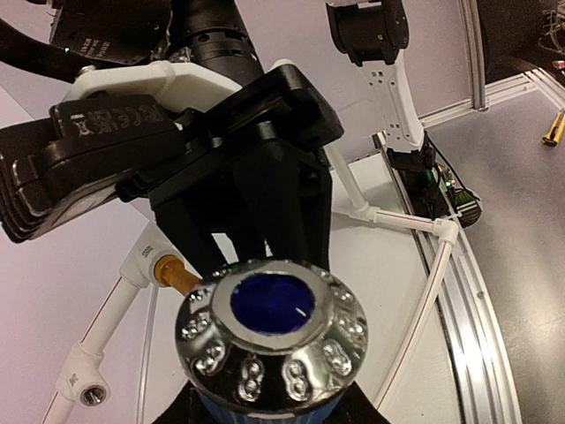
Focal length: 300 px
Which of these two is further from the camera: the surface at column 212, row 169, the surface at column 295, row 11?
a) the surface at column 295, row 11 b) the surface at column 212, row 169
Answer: a
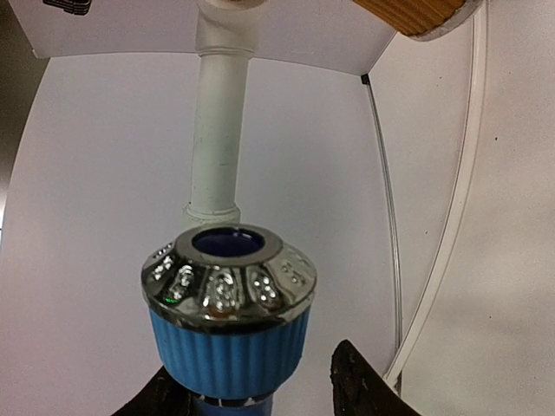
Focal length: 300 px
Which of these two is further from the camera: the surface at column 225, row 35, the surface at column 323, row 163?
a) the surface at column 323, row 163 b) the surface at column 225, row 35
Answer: a
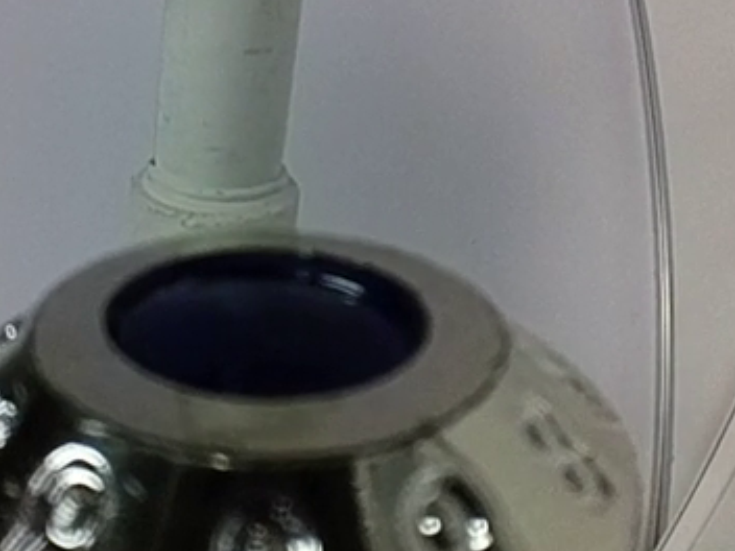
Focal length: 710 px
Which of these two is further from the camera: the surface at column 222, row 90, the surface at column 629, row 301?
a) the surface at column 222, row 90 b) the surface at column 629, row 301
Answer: b
